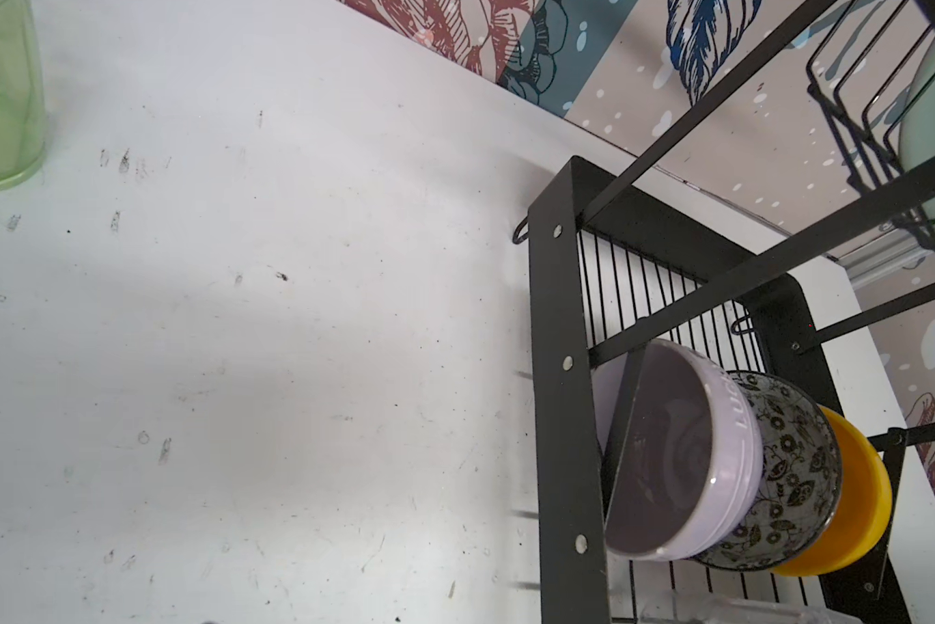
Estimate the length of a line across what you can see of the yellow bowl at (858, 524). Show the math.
Real size ≈ 8.3 cm
Opposite edges: (823, 573), (863, 435)
Size in pixels = √((863 - 823)² + (573 - 435)²) = 144 px
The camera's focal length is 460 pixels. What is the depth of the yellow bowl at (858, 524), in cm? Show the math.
Distance = focal length × real size / size in pixels = 460 × 8.3 / 144 = 26.5 cm
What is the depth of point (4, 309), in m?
0.204
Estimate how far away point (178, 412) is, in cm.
22.2
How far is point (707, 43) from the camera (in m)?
0.462
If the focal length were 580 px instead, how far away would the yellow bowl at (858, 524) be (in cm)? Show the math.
Distance = focal length × real size / size in pixels = 580 × 8.3 / 144 = 33.4 cm
